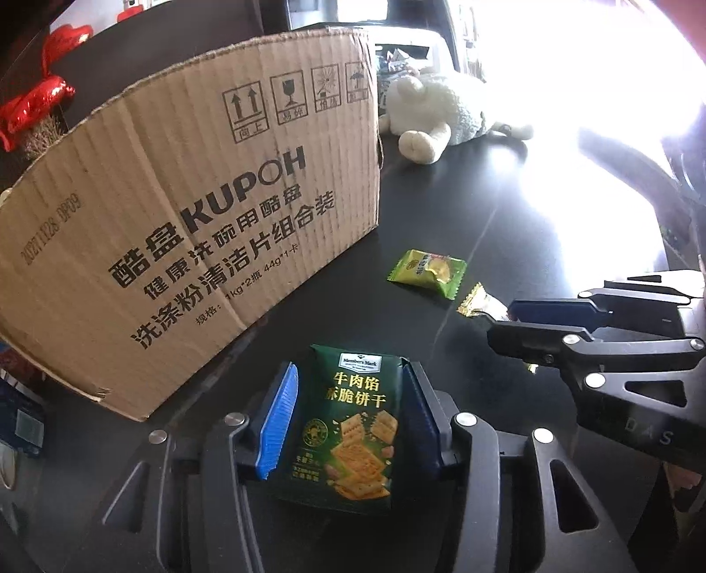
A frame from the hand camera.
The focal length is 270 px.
What's the depth of the dark green beef cracker packet at (353,423) in this frame?
A: 234 millimetres B: 112 millimetres C: 53 millimetres D: 26 millimetres
B: 112 millimetres
Judge whether pixel (415,88) lies more than 500 millimetres away from the camera.
A: Yes B: No
B: No
What's the z-distance of the brown KUPOH cardboard box at (198,211) from the camera?
A: 55 millimetres B: 95 millimetres C: 32 millimetres
B: 95 millimetres
Compare pixel (262,214) with pixel (153,255): which one is closer to the camera?
A: pixel (153,255) B: pixel (262,214)
A: pixel (153,255)
Based on this photo, what's the distance between the dark green beef cracker packet at (353,423) and the brown KUPOH cardboard box at (198,211)?
A: 13 millimetres B: 113 millimetres C: 54 millimetres D: 26 millimetres
B: 113 millimetres
